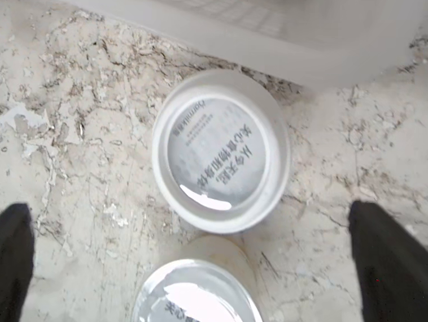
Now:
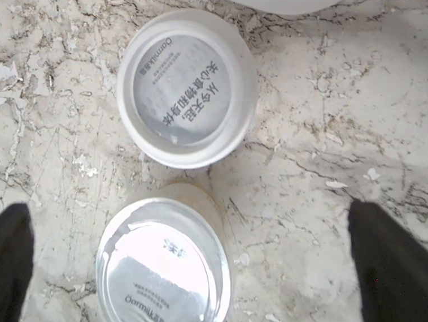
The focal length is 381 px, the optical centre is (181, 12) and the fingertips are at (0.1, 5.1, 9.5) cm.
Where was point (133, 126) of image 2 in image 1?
[167, 188]
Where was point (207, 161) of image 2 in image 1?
[241, 227]
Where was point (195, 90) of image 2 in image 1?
[228, 153]
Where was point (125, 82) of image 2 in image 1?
[159, 144]
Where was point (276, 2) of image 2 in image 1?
[312, 78]
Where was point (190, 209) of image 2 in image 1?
[224, 272]
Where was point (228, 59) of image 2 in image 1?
[261, 123]
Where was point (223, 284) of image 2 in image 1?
out of view
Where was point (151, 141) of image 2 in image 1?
[185, 205]
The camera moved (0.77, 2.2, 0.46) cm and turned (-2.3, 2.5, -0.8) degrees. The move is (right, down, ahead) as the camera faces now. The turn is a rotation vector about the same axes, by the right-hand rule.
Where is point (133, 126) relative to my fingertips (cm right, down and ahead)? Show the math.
In image 1: (167, 188)
Lens distortion: small, but non-square pixels can throw off triangulation
Depth ≈ 18.3 cm
Right of the camera ≈ -2.3 cm
Down from the camera ≈ 5.1 cm
Offset = (right, down, depth) - fingertips = (-2.3, 5.1, 18.3) - (0.1, 5.1, 9.5) = (-2.4, 0.0, 8.8) cm
If I closed now, would that point be between the fingertips? no
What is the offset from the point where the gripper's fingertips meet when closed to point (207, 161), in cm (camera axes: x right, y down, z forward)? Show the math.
In image 1: (241, 227)
Lens distortion: small, but non-square pixels can throw off triangulation
Depth ≈ 18.0 cm
Right of the camera ≈ 1.2 cm
Down from the camera ≈ 6.6 cm
Offset = (right, down, depth) - fingertips = (1.2, 6.6, 18.0) - (0.1, 5.1, 9.5) = (1.1, 1.5, 8.5) cm
If I closed now, would that point be between the fingertips? no
